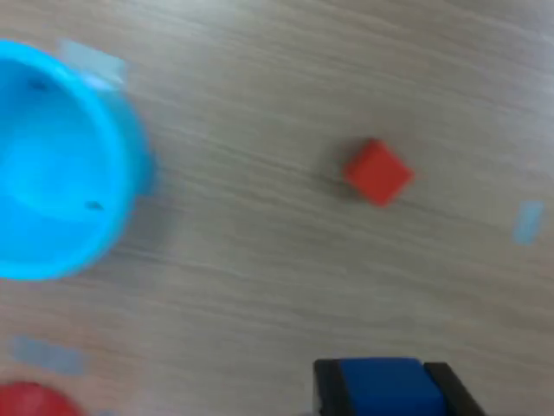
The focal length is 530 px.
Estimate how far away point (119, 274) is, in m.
0.314
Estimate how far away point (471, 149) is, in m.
0.295
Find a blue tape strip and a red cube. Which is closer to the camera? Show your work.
Blue tape strip: at (531, 210), depth ≈ 30.4 cm
Red cube: at (376, 172), depth ≈ 27.2 cm
Depths: 27.2 < 30.4
Closer: red cube
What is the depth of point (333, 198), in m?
0.302
